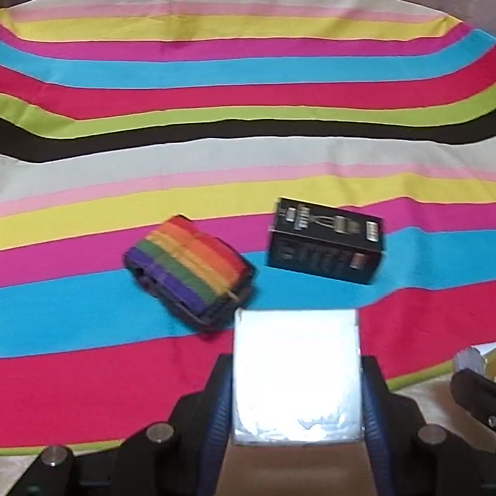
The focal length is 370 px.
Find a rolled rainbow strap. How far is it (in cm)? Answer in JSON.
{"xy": [190, 269], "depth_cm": 22.6}
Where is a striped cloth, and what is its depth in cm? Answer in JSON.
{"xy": [52, 183], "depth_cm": 30.2}
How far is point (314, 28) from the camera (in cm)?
52.8
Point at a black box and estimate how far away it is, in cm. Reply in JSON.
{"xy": [325, 249], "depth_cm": 25.9}
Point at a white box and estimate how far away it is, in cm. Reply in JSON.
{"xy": [295, 374], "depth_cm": 10.7}
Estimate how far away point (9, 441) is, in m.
0.158
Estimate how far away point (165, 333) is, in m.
0.230
